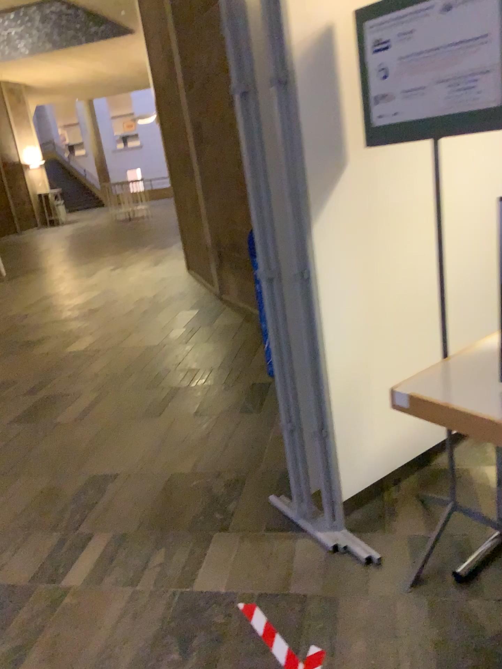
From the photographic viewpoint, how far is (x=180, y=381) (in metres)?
3.82

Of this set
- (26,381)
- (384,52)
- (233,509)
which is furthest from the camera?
(26,381)

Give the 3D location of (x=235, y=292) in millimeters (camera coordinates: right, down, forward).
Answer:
(-129, -307, 4918)

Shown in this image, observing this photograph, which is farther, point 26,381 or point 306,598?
point 26,381

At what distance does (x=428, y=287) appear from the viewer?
7.11 ft

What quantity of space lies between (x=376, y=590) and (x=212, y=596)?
21.8 inches

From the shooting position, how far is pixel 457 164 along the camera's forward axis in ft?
7.25

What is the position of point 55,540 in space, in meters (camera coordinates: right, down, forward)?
(-0.82, 0.90, 2.33)

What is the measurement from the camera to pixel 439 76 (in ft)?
5.04

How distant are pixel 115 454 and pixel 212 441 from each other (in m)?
0.53

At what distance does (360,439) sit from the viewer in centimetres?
212

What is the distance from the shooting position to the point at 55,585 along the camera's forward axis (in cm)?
207

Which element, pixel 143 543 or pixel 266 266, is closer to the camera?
pixel 266 266

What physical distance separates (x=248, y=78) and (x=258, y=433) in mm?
1831

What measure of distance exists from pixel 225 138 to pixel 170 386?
88.1 inches

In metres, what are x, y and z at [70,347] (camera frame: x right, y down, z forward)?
(-1.61, 0.18, 4.97)

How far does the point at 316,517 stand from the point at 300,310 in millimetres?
846

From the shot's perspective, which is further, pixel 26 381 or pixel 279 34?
pixel 26 381

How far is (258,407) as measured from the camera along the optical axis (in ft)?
10.8

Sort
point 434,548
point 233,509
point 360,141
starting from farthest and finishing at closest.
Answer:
point 233,509, point 434,548, point 360,141

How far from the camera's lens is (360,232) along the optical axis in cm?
191

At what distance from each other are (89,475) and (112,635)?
1065 mm

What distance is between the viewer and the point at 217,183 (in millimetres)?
4992
